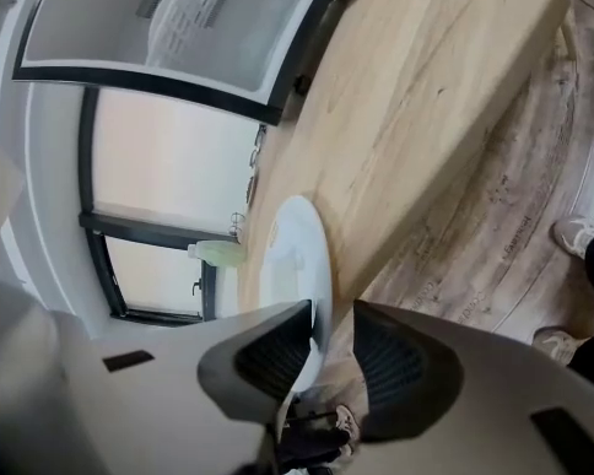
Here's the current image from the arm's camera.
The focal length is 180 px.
How far into the scene is the spot at (205,183), counting from the camera? [cm] Roughly is fine.
100 cm
Judging from the image, how far is the spot at (451,253) from the spot at (452,139)? [cm] Roughly is fine.
78 cm
Which is nearest the camera out of the spot at (435,151) and the spot at (318,161)?
the spot at (435,151)
Estimate the distance between the camera and the spot at (452,139). [cm] Roughly is fine.
4 cm
